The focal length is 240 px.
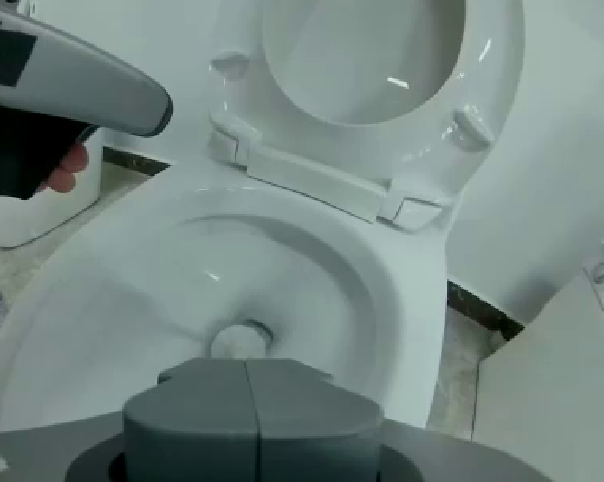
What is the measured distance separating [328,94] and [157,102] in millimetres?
284

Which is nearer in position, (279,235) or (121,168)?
(279,235)

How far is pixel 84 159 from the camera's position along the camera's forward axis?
94mm

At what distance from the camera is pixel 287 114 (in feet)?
0.918

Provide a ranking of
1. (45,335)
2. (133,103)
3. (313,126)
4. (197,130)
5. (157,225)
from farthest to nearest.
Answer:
(197,130)
(313,126)
(157,225)
(45,335)
(133,103)

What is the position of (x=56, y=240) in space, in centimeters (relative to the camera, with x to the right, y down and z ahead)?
(-85.5, -4.3, 57.9)

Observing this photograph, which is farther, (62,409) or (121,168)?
(121,168)

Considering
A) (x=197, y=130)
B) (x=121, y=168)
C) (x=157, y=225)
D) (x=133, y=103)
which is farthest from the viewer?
(x=121, y=168)

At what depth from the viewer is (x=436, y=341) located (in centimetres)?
19.4

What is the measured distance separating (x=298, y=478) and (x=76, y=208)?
1.070 metres

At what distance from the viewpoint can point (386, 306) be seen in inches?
9.18

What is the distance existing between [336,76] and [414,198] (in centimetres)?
18.6

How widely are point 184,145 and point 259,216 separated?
72.5 centimetres

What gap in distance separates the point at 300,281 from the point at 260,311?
0.324 ft

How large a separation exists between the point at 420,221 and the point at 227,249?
0.266 meters

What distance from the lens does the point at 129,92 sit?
72 millimetres

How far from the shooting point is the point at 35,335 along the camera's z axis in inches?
3.99

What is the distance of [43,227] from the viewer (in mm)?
560

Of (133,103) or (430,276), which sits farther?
(430,276)

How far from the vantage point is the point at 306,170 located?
29.2cm

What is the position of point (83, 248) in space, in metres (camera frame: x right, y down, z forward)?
(-0.199, -0.001, 0.165)

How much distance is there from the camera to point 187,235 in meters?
0.289

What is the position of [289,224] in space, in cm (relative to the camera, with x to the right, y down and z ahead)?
(-1.7, -2.3, 32.6)
